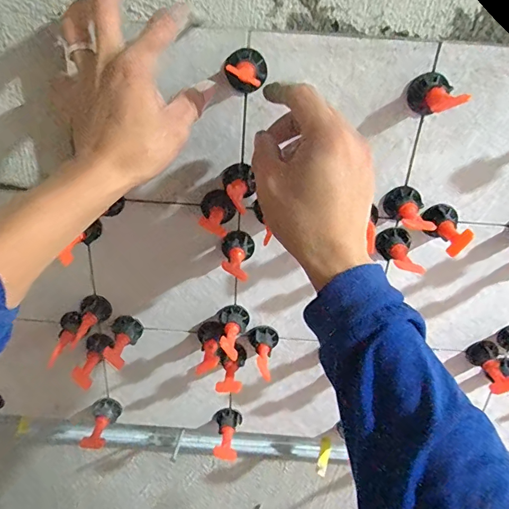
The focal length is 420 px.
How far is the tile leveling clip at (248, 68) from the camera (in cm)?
32.7
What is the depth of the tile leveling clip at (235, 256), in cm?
39.2
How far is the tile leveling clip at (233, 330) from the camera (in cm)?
43.0
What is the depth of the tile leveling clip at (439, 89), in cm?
32.0
